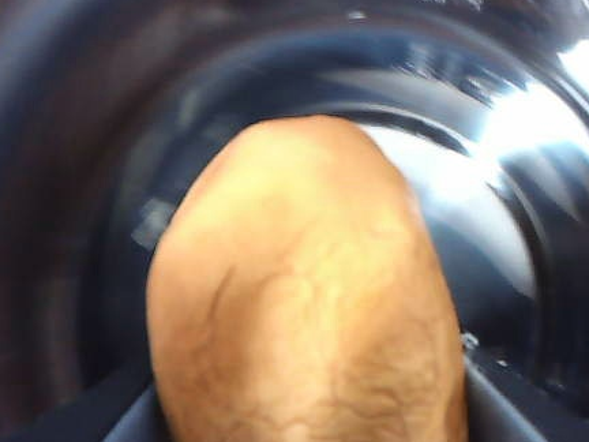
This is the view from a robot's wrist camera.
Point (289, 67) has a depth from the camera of 18.9 cm.
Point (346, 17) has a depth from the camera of 17.5 cm.
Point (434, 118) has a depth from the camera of 20.5 cm.
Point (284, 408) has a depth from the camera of 8.6 cm.
